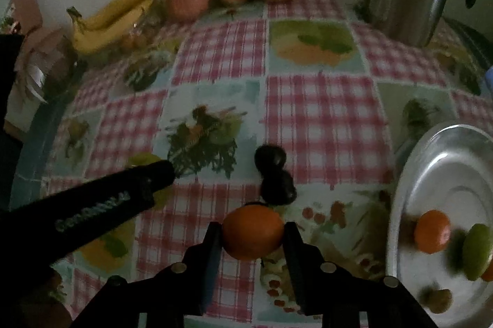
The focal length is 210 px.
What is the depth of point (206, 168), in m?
0.20
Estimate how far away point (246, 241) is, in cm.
10.8
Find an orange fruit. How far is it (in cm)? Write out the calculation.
Position in the image: (252, 229)
Opposite edges: (222, 232), (283, 232)
Size in pixels = 283 - 222 = 61 px
Physical size ≈ 3.3 cm
Distance = focal length · physical size / size in pixels = 210 · 3.3 / 61 = 11.4 cm
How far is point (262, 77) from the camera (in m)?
0.22
